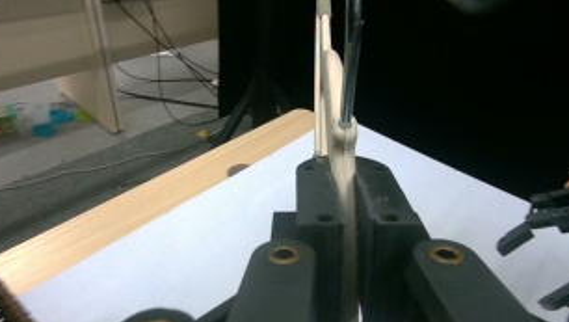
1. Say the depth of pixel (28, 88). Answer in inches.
The range from the camera to pixel (28, 88) is 76 inches.
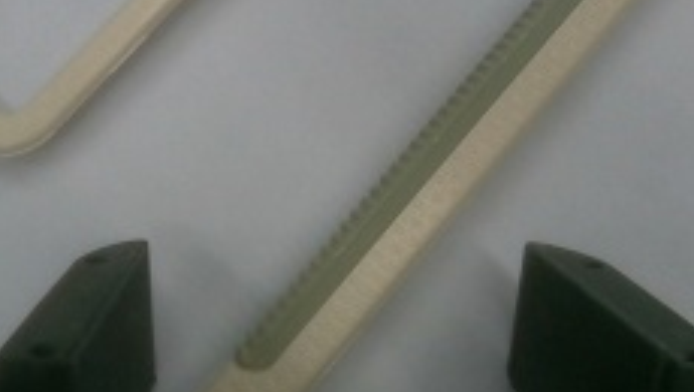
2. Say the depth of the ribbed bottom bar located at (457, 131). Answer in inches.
The range from the camera to the ribbed bottom bar located at (457, 131) is 5 inches.
